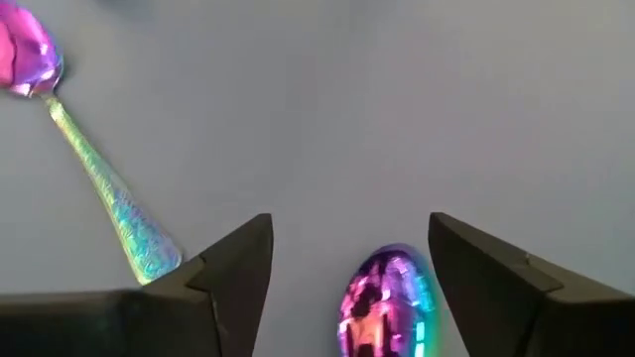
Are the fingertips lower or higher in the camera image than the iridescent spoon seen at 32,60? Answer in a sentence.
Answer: The fingertips are lower in the camera image.
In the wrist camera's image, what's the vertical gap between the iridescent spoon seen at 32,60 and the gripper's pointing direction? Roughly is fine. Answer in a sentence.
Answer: The iridescent spoon seen at 32,60 is 5 centimetres up.
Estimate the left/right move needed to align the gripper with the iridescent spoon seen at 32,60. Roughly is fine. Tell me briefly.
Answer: Maybe 17 centimetres left.
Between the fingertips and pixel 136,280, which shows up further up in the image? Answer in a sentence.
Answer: In the image, the fingertips appear further up.
